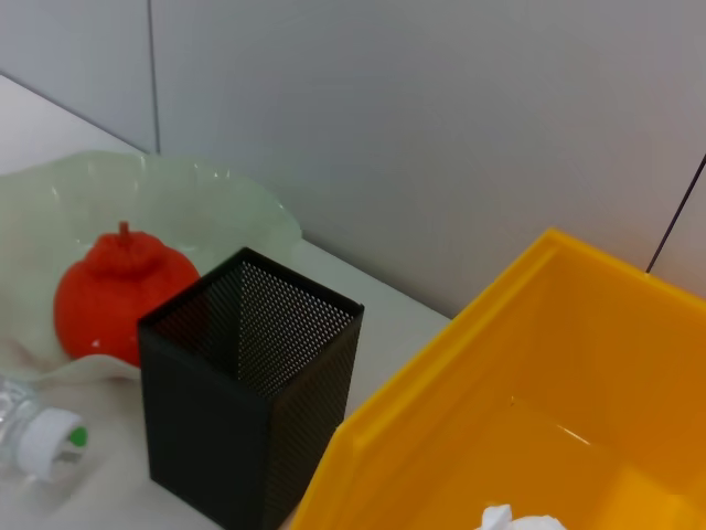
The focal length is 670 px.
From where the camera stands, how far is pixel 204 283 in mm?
317

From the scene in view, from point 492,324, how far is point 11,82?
591 millimetres

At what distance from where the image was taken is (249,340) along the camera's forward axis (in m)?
0.360

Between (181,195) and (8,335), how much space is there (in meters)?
0.162

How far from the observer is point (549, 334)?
388 mm

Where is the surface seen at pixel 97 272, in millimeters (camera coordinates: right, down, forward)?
(-150, 3, 383)

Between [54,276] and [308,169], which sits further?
[308,169]

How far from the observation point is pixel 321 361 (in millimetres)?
285

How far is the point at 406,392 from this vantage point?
0.872 ft

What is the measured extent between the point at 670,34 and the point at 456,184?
0.147 metres

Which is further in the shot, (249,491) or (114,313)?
(114,313)

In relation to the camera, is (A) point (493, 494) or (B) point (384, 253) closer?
(A) point (493, 494)

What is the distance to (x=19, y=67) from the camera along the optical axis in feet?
2.188

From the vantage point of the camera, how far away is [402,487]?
31.0 cm

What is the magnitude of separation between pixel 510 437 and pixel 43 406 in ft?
0.841

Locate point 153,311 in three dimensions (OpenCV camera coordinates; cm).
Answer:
(-9.0, 2.0, 29.1)

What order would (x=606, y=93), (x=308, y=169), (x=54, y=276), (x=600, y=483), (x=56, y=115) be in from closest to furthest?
1. (x=606, y=93)
2. (x=600, y=483)
3. (x=54, y=276)
4. (x=308, y=169)
5. (x=56, y=115)

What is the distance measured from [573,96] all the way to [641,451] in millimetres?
203

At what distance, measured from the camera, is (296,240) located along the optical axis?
17.87 inches

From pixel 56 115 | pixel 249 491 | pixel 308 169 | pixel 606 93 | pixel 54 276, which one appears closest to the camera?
pixel 249 491

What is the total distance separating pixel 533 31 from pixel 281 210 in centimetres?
20.8

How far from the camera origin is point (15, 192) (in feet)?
1.457

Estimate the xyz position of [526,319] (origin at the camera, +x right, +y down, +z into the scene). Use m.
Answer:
(0.092, 0.029, 0.369)
